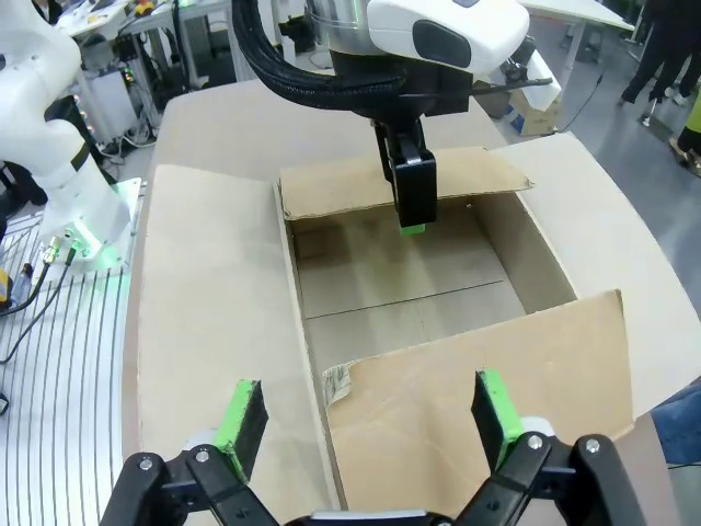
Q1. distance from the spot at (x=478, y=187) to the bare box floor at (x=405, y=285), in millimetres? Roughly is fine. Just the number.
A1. 152

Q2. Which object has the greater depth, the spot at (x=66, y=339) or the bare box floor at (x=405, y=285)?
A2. spot at (x=66, y=339)

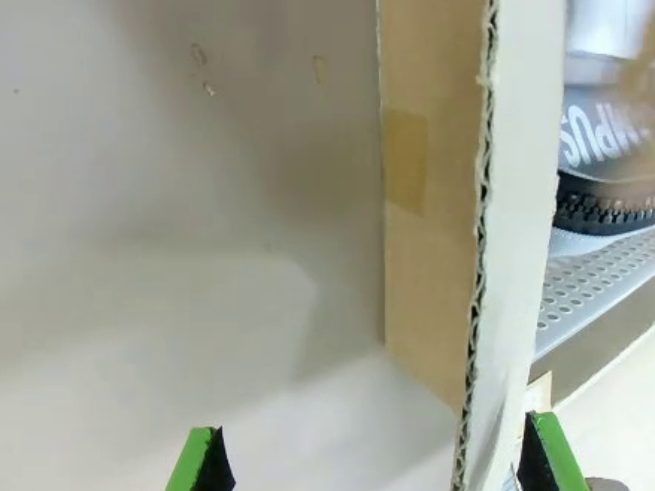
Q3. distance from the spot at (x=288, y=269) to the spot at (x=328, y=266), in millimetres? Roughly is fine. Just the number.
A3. 24

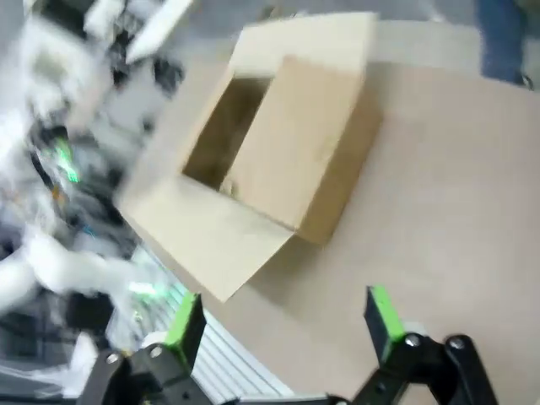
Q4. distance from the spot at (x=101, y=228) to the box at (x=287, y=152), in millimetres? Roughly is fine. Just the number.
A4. 2266

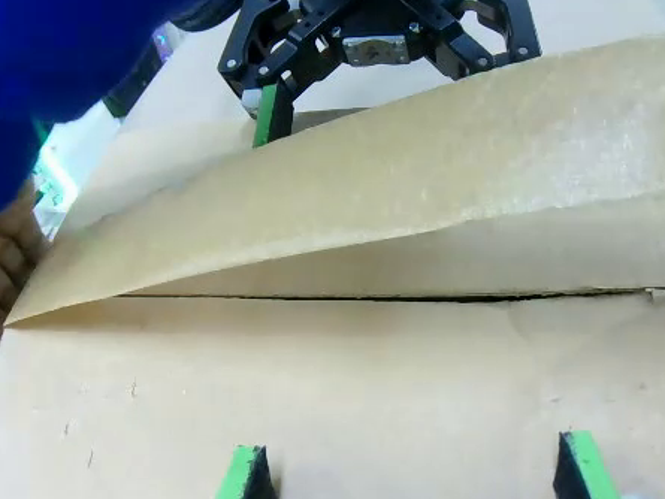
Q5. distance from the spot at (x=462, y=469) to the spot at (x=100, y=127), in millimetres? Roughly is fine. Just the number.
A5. 667

